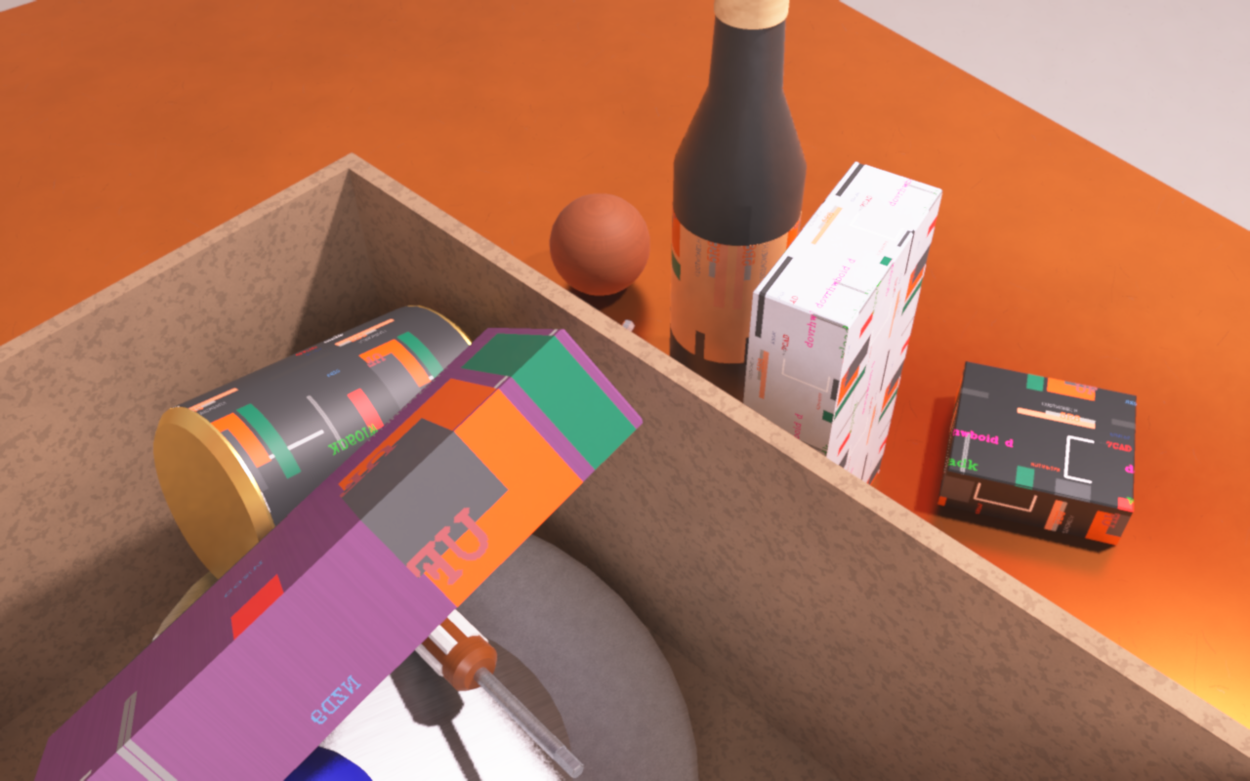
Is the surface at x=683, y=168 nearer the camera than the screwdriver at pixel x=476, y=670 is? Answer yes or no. no
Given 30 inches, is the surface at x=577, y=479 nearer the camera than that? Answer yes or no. yes
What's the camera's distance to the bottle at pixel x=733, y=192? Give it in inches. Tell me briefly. Estimated at 20.4 inches.
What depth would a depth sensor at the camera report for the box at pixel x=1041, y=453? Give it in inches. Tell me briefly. Somewhere near 22.3 inches.
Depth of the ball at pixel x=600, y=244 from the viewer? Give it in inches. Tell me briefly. 25.3 inches or so.
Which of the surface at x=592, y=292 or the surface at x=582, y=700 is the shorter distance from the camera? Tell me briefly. Closer: the surface at x=582, y=700
